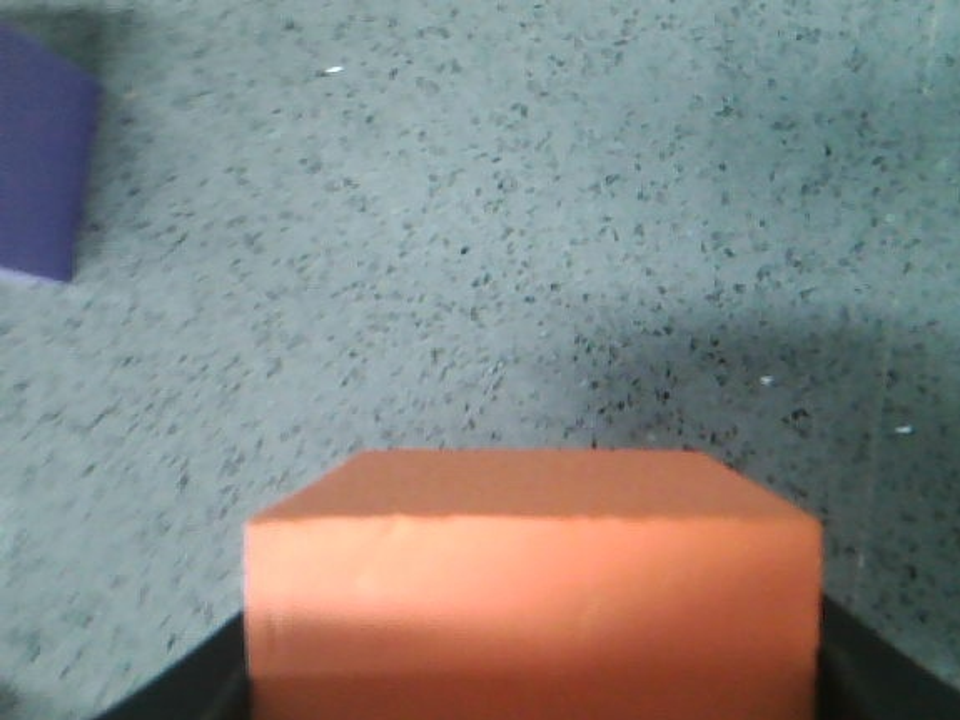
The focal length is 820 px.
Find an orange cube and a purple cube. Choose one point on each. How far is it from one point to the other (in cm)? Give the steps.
Orange cube: at (480, 625), depth ≈ 8.2 cm
Purple cube: at (50, 99), depth ≈ 21.8 cm
Offset in the image plane ≈ 15.6 cm
Depth offset = 21.8 - 8.2 = 13.6 cm
Distance = sqrt(offset in the image plane^2 + depth offset^2) = sqrt(15.6^2 + 13.6^2) = 20.7 cm
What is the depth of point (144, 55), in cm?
23.8
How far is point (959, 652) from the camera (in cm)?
19.0
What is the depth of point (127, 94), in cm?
23.8
